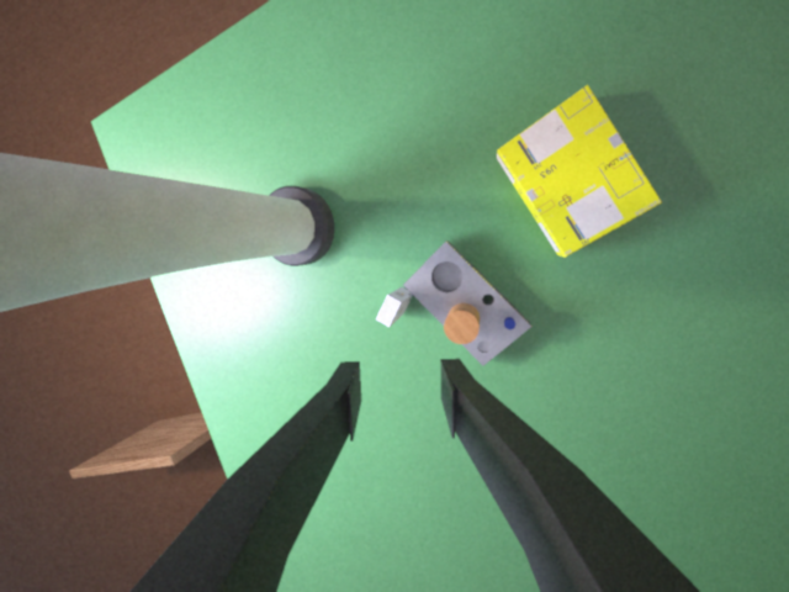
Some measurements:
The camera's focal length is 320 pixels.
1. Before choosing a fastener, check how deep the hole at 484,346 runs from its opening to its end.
0.3 cm
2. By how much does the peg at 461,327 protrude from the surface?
3.6 cm
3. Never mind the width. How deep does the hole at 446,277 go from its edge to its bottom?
1.7 cm
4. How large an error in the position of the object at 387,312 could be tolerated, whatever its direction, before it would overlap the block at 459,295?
0.4 cm
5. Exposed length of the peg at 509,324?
1.0 cm
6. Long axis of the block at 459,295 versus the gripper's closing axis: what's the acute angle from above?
45°
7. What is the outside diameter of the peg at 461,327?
3.1 cm
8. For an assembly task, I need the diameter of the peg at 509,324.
1.0 cm
